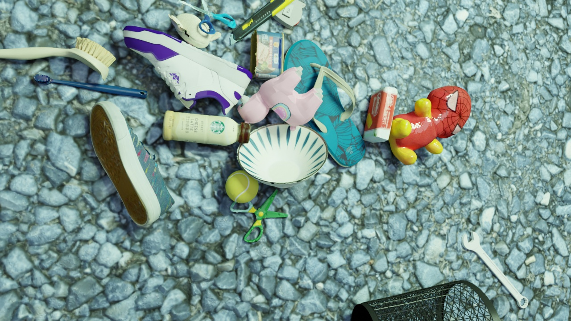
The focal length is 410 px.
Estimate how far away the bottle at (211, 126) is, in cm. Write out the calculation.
Edge pixels: (162, 125), (249, 132)
Physical size parallel to the image plane ≈ 16.7 cm
Size in pixels = √((249 - 162)² + (132 - 125)²) = 87 px
Depth = focal length × physical size / size in pixels = 410 × 16.7 / 87 = 78.7 cm
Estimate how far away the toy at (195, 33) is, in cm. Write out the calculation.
Edge pixels: (168, 15), (208, 43)
Physical size parallel to the image plane ≈ 9.4 cm
Size in pixels = √((208 - 168)² + (43 - 15)²) = 49 px
Depth = focal length × physical size / size in pixels = 410 × 9.4 / 49 = 78.7 cm
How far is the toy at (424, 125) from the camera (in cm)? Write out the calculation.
Edge pixels: (392, 152), (470, 98)
Physical size parallel to the image plane ≈ 21.4 cm
Size in pixels = √((470 - 392)² + (152 - 98)²) = 95 px
Depth = focal length × physical size / size in pixels = 410 × 21.4 / 95 = 92.4 cm
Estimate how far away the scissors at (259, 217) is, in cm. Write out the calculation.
Edge pixels: (229, 209), (277, 189)
Physical size parallel to the image plane ≈ 10.7 cm
Size in pixels = √((277 - 229)² + (209 - 189)²) = 52 px
Depth = focal length × physical size / size in pixels = 410 × 10.7 / 52 = 84.4 cm
